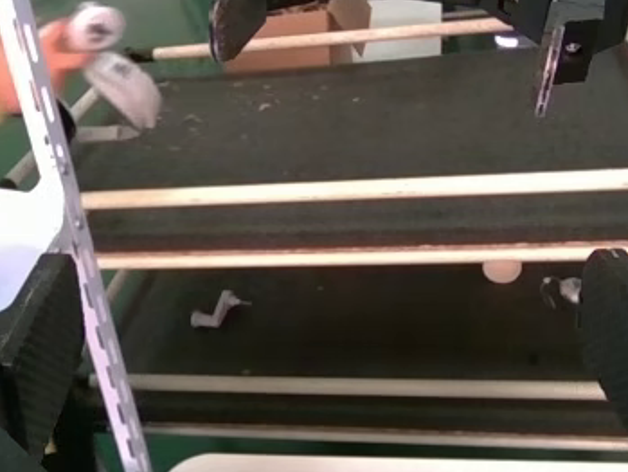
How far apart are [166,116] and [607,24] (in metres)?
1.31

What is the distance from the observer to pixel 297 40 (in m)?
1.73

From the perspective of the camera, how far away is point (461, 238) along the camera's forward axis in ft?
3.68

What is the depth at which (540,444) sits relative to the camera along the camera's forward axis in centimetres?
128.0

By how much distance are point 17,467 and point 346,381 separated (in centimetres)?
130.5

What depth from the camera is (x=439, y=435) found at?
129.0cm

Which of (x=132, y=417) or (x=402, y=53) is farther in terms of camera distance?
(x=402, y=53)

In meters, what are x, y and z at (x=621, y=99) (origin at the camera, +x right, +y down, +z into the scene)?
(0.512, -0.227, 1.326)

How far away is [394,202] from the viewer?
1131mm

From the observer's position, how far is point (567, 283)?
5.411ft

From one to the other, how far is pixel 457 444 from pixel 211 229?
0.54 m

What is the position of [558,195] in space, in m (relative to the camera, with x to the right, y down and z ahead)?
(0.335, -0.056, 1.091)

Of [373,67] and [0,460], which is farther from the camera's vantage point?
[373,67]

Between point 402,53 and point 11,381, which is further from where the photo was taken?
point 402,53

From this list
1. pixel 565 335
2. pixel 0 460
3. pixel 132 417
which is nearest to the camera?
pixel 0 460

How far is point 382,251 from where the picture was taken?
44.83 inches

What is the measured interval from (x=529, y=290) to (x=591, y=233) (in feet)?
1.90

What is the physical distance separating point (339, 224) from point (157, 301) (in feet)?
1.93

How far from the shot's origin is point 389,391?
4.437 ft

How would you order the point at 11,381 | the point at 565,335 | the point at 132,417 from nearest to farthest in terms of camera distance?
the point at 11,381 < the point at 132,417 < the point at 565,335

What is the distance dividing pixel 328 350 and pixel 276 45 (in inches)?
27.48

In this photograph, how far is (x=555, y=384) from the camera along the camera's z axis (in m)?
1.32

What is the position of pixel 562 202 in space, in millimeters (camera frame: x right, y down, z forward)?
(341, -46, 1093)
